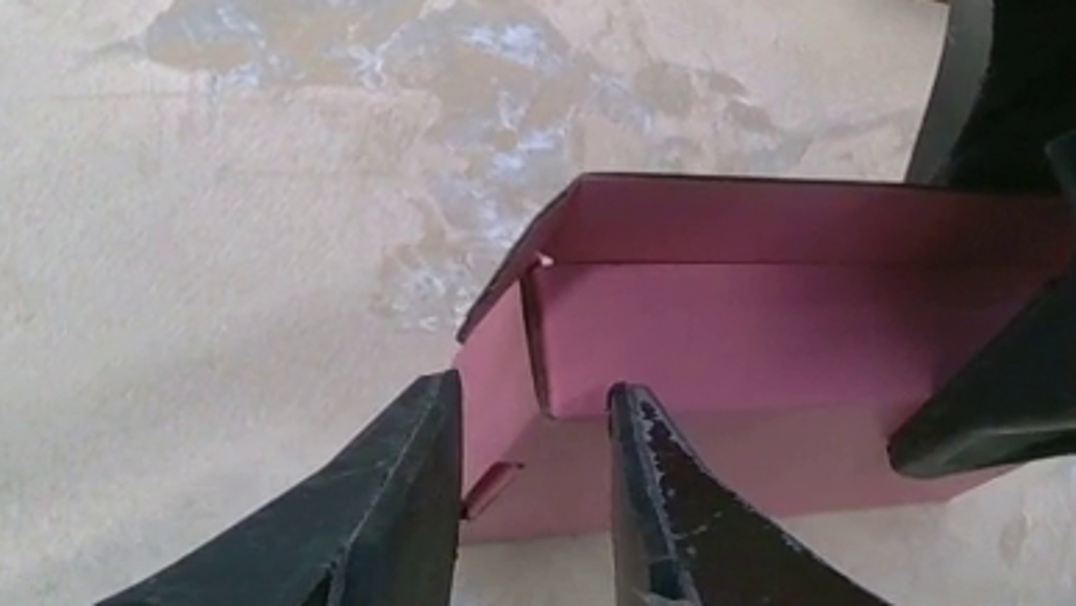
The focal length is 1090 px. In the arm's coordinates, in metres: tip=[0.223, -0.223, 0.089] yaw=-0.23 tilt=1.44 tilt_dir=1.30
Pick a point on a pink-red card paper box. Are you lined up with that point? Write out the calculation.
Pink-red card paper box: at (791, 315)
Where the gripper would land if lowered vertically: (531, 414)
Gap right in the image ~ 0.041 m
Gap up in the image ~ 0.021 m
Image right, in the arm's axes = (cos(yaw), sin(yaw)) = (cos(-0.23), sin(-0.23)) = (0.974, -0.228)
Image up, in the arm's axes = (-sin(yaw), cos(yaw)) = (0.228, 0.974)
Move = gap right * image right + gap up * image up = 0.041 * (0.974, -0.228) + 0.021 * (0.228, 0.974) = (0.045, 0.011) m
Target = tip + move = (0.223, -0.223) + (0.045, 0.011) = (0.268, -0.212) m
Length of the move = sqrt(0.045**2 + 0.011**2) = 0.046 m
Lined up (within 0.02 m)? 0.046 >= 0.02, so no
